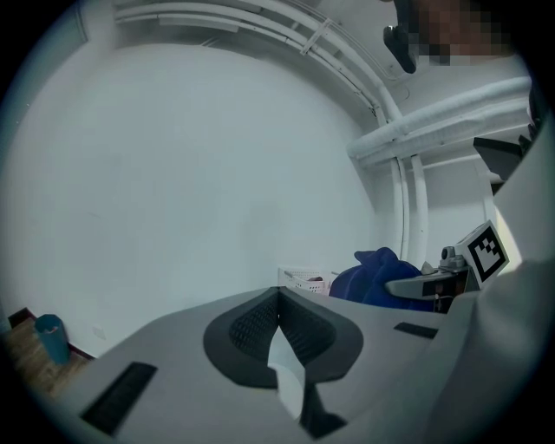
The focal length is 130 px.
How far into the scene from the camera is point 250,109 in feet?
2.156

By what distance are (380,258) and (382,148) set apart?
122.6 centimetres

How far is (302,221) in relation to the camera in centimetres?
78.8

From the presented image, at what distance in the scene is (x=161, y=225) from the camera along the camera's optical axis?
1.549 feet

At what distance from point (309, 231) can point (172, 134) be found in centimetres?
94.1

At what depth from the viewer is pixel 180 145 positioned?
500mm

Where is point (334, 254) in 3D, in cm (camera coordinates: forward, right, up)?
(90.4, 41.4, -23.5)

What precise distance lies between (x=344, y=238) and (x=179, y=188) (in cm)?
110.8

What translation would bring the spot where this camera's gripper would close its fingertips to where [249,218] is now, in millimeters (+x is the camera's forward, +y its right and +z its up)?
(539, -152, 72)

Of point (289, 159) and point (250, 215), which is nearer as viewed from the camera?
point (250, 215)

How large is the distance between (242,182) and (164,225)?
0.423 meters

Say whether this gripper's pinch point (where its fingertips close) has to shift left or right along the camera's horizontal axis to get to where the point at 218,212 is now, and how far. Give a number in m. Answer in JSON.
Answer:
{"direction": "left", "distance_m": 0.286}

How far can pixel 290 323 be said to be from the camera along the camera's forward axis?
0.268 ft

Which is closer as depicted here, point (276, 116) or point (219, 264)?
point (219, 264)

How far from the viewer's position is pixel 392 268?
0.156 metres

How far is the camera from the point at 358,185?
1.077 metres

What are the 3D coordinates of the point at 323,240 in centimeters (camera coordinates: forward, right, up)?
(86.1, 31.4, -12.3)

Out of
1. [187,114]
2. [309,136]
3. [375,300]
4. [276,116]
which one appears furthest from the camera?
[309,136]

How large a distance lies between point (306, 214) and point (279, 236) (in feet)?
0.744

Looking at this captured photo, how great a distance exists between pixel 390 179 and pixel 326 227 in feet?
3.260

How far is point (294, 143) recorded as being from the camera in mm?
783

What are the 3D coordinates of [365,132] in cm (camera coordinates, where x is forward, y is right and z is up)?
(123.2, 106.9, 110.7)

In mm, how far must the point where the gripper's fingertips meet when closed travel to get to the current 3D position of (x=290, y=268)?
663

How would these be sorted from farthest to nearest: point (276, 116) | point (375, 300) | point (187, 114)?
point (276, 116) > point (187, 114) > point (375, 300)

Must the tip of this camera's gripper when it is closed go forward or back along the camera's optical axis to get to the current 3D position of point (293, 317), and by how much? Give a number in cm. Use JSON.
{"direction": "back", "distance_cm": 3.2}

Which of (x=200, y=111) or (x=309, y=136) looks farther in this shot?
(x=309, y=136)

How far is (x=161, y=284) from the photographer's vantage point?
0.456 m
